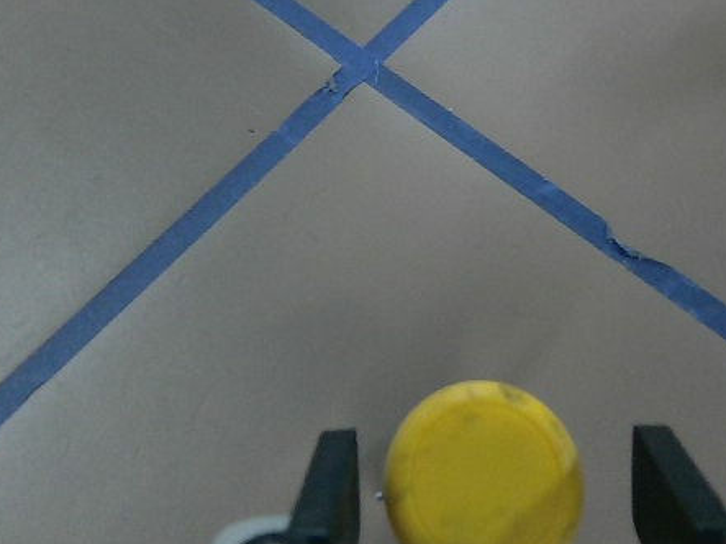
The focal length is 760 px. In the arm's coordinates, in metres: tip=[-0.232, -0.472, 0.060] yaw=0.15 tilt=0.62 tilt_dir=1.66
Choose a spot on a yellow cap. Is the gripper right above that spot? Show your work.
Yellow cap: pixel (484, 490)
Where the gripper would land: (493, 469)
Error right in the image: about -0.003 m
Error up in the image: about -0.007 m
Image right, in the arm's axes = (cos(yaw), sin(yaw)) = (cos(0.15), sin(0.15)) = (0.989, 0.149)
Image up, in the arm's axes = (-sin(yaw), cos(yaw)) = (-0.149, 0.989)
Move = error right * image right + error up * image up = -0.003 * (0.989, 0.149) + (-0.007) * (-0.149, 0.989) = (-0.002, -0.007) m
Goal = tip + move = (-0.232, -0.472) + (-0.002, -0.007) = (-0.234, -0.479) m
Length of the move = sqrt((-0.002)^2 + (-0.007)^2) = 0.007 m
Lined up (within 0.02 m)? 0.007 < 0.02, so yes
